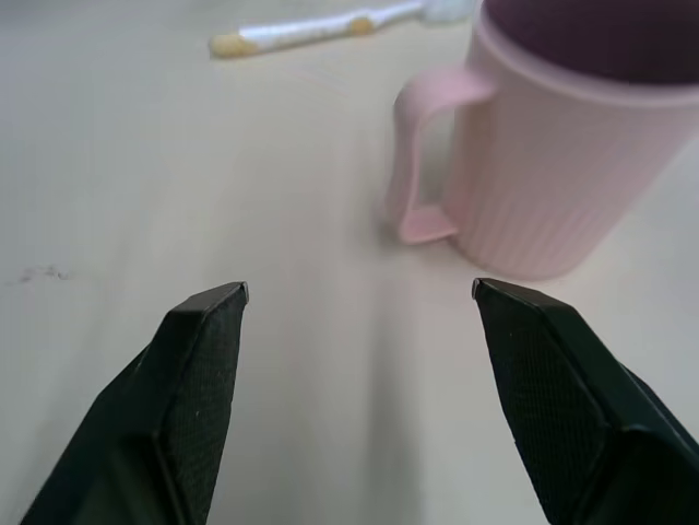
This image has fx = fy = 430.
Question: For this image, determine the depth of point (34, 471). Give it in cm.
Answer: Roughly 15.0 centimetres

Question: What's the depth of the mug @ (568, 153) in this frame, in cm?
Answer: Roughly 13.5 centimetres

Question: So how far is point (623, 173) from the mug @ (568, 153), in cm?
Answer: Roughly 2.1 centimetres

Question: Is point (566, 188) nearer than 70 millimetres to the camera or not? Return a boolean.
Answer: False

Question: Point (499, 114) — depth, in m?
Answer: Roughly 0.139 metres

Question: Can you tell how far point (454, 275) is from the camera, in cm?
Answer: Roughly 19.7 centimetres

